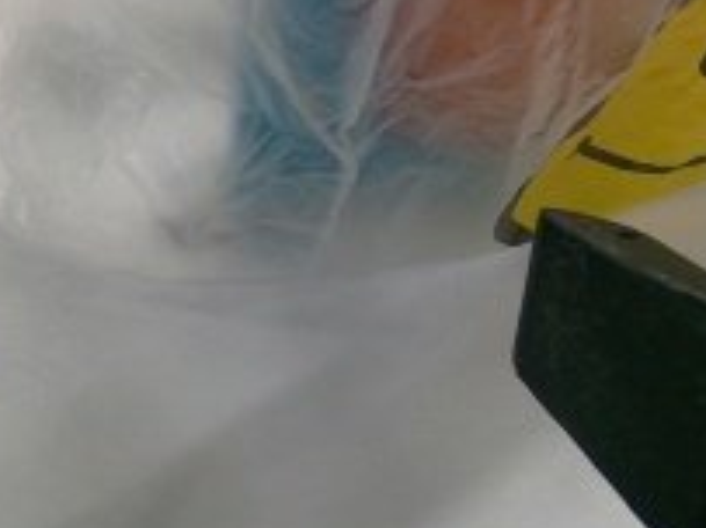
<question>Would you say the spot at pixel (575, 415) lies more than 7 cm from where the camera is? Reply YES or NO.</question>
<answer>YES</answer>
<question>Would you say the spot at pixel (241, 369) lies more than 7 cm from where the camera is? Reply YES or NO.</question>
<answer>YES</answer>
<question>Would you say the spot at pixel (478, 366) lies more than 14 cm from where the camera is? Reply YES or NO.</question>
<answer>YES</answer>
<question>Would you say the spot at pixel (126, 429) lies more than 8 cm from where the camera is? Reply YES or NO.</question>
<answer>YES</answer>
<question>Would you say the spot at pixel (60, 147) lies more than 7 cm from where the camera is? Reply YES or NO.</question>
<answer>YES</answer>
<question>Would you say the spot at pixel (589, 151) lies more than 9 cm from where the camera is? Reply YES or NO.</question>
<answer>YES</answer>
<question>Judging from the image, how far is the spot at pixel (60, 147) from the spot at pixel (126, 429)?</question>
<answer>7.2 cm</answer>
